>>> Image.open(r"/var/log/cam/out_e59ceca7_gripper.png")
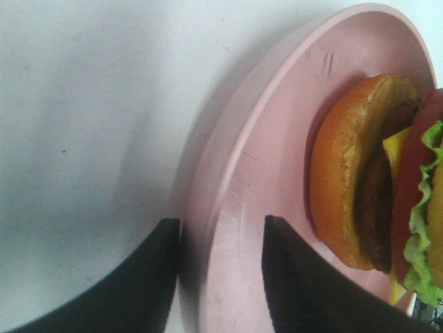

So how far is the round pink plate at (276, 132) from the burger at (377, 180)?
Approximately 4.7 centimetres.

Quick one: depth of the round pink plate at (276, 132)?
Maybe 15.7 centimetres.

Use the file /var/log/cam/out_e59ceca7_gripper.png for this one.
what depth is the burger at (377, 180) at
I'd say 15.0 centimetres.

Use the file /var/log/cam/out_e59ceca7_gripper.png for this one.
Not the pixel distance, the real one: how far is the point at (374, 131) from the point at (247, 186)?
Best guess: 6.4 centimetres.

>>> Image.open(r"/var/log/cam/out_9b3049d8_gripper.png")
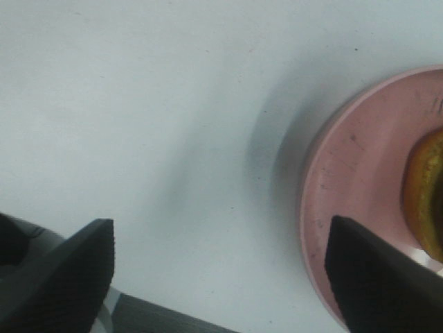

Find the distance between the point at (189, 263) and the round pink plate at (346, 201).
Around 12.5 centimetres, point to point.

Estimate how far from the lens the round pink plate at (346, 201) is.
Approximately 26.1 centimetres.

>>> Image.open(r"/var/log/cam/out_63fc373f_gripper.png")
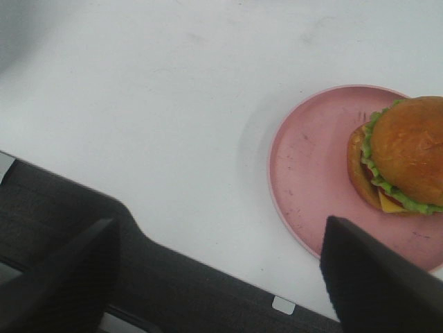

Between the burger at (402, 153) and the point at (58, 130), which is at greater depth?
The point at (58, 130) lies farther out.

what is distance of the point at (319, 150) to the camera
38.7 centimetres, roughly.

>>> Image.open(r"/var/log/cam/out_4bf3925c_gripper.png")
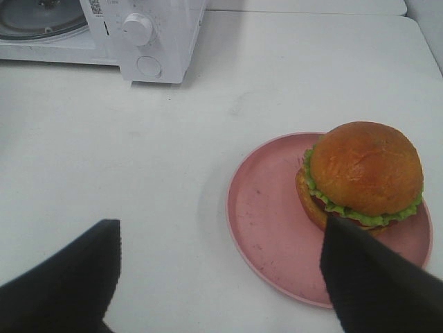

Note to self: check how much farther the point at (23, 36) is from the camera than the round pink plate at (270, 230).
Close to 16.6 centimetres.

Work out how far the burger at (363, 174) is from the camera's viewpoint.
Somewhere near 31.6 centimetres.

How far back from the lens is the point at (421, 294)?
About 7.3 centimetres from the camera.

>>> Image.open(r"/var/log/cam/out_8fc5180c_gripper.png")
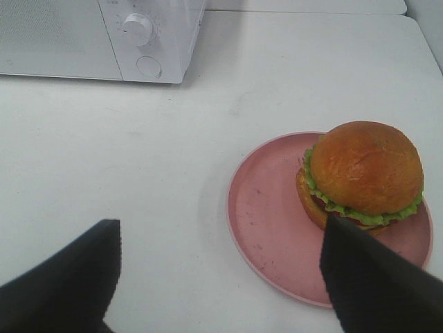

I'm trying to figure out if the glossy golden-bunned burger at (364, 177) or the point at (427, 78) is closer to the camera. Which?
The glossy golden-bunned burger at (364, 177) is nearer the lens.

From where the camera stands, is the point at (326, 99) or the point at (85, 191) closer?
The point at (85, 191) is nearer.

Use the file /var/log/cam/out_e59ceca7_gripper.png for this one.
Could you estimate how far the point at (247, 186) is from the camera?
The camera is 15.0 centimetres from the point at (247, 186).

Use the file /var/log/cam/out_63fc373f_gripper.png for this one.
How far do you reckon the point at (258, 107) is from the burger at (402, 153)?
16.6 centimetres or so.

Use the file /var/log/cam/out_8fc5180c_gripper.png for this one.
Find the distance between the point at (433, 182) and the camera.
Its depth is about 41.9 centimetres.

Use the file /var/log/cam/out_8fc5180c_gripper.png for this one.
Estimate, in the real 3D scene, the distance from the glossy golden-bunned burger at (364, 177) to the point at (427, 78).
Somewhere around 32.7 centimetres.

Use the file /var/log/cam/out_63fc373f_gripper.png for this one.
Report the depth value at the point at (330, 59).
I'd say 43.8 centimetres.

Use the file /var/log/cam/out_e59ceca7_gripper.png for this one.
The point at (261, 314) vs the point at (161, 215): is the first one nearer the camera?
No

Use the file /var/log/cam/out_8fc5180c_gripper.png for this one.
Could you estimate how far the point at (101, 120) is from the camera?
Looks like 50.4 centimetres.

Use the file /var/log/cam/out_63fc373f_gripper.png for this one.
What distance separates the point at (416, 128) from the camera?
30.0 centimetres.

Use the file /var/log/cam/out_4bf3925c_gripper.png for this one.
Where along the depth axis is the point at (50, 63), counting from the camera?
59.2 centimetres or so.

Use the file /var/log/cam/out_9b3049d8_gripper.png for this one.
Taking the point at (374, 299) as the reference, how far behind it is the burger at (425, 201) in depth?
by 15.0 centimetres

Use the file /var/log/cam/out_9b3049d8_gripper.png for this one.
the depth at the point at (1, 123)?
About 21.9 centimetres.

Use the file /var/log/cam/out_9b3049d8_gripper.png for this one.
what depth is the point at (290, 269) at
About 26.4 centimetres.

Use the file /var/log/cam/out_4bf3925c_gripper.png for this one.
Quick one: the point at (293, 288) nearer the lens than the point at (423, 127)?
Yes

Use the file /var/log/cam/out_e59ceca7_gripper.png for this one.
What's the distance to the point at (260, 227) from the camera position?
It's about 16.0 centimetres away.

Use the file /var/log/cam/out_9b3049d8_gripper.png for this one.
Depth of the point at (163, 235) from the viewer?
It's about 24.5 centimetres away.

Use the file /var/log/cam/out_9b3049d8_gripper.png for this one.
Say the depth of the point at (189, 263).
About 25.0 centimetres from the camera.

